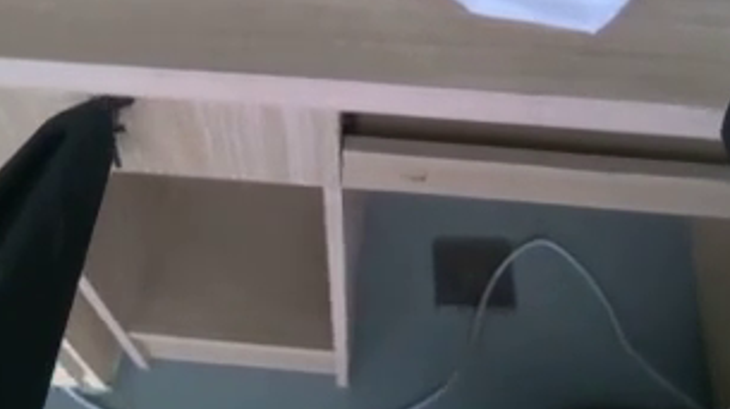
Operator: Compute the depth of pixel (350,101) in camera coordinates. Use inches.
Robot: The camera is 17.8 inches from pixel (350,101).
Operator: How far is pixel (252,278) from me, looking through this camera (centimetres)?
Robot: I'd say 100.5 centimetres.
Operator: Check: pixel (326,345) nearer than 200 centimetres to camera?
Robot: Yes
